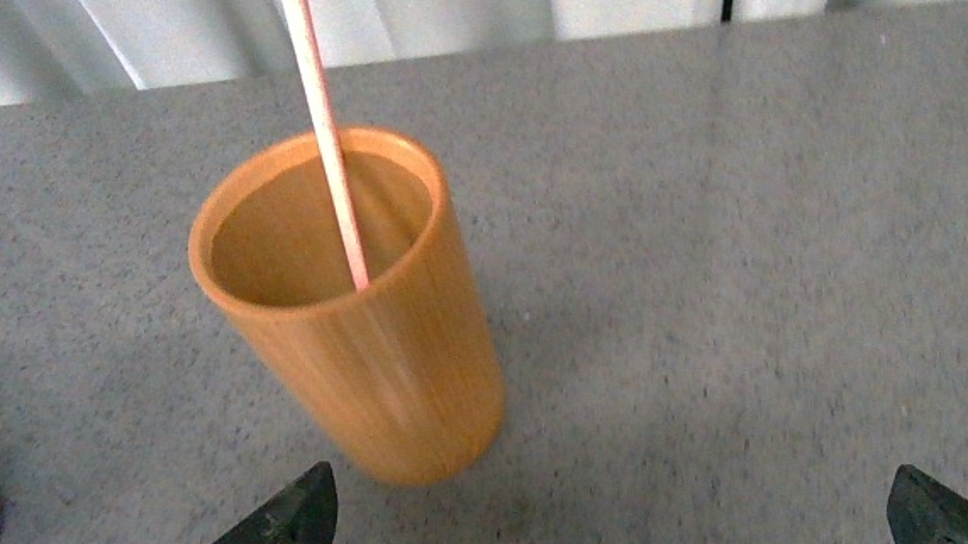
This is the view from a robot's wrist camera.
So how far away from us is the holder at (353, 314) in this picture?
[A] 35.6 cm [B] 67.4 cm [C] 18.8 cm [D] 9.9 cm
[C] 18.8 cm

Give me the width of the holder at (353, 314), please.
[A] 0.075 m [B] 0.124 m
[A] 0.075 m

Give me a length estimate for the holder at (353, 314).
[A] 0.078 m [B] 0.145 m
[B] 0.145 m

